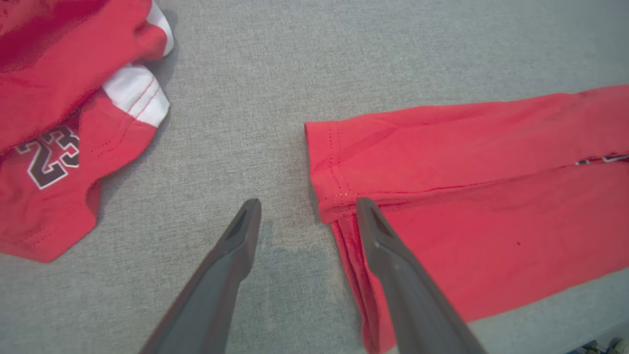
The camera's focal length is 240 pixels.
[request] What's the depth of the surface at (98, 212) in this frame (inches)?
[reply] Around 5.6 inches.
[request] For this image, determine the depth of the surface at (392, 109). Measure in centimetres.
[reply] It's about 17.8 centimetres away.
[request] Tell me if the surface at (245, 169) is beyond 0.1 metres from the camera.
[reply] yep
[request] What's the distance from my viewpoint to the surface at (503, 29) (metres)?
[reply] Close to 0.218 metres.
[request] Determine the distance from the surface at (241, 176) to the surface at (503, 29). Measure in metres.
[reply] That's roughly 0.267 metres.
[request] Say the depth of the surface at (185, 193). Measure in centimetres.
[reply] Maybe 14.9 centimetres.
